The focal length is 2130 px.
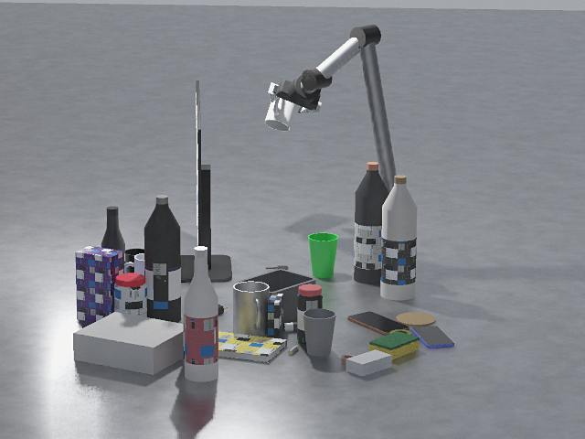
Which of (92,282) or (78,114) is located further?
(78,114)

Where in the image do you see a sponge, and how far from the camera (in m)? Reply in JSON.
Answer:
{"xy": [396, 344], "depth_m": 4.952}

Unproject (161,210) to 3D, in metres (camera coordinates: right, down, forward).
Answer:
(-0.315, -0.021, 5.128)

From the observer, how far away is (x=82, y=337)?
489.7 cm

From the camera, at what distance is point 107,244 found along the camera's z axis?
5.338 m

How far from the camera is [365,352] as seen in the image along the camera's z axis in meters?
4.991

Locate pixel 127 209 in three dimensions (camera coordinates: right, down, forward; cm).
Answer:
(-48.0, -2.8, 620.2)

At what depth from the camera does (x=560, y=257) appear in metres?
5.761

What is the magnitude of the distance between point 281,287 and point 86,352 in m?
0.652

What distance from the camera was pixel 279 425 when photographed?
4.528 metres

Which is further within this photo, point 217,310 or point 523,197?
point 523,197

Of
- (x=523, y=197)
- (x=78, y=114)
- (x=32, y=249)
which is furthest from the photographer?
(x=78, y=114)

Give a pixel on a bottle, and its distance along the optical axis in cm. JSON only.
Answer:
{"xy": [368, 226], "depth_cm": 547.2}

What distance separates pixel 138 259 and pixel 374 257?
0.613 m

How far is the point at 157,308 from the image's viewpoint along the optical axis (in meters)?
5.168

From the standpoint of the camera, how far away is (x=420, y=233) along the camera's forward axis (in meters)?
5.979

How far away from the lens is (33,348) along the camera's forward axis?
16.403 feet

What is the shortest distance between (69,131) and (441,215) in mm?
1571

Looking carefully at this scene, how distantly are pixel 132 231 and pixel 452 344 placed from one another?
1.282 meters
